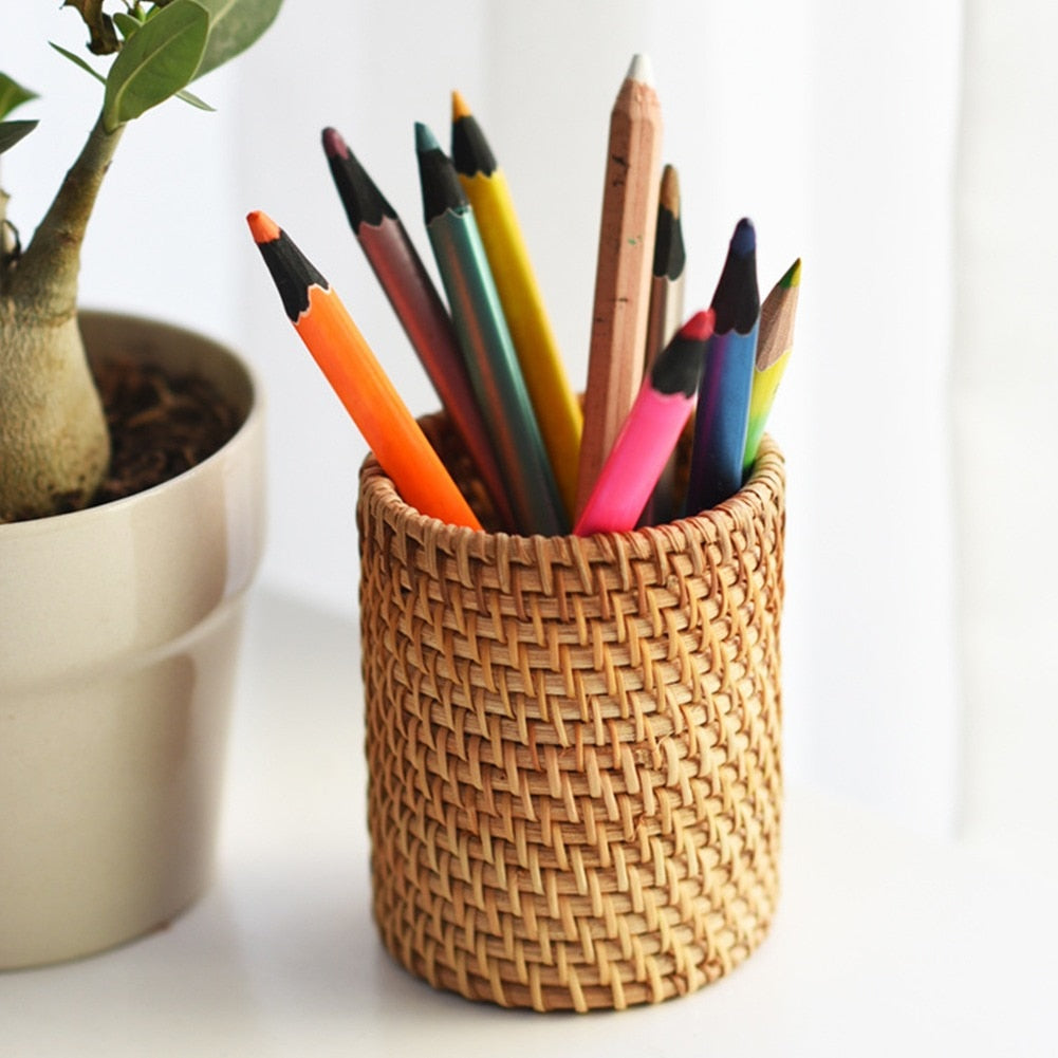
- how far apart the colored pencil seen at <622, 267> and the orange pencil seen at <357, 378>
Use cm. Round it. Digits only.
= 6
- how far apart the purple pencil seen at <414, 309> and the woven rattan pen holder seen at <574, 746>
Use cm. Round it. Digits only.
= 10
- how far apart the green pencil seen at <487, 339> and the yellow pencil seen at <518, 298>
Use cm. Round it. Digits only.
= 2
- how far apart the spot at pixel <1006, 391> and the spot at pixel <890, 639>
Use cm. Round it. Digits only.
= 9
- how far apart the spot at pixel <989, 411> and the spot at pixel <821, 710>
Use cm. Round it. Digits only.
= 12
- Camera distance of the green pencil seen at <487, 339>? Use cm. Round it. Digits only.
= 52
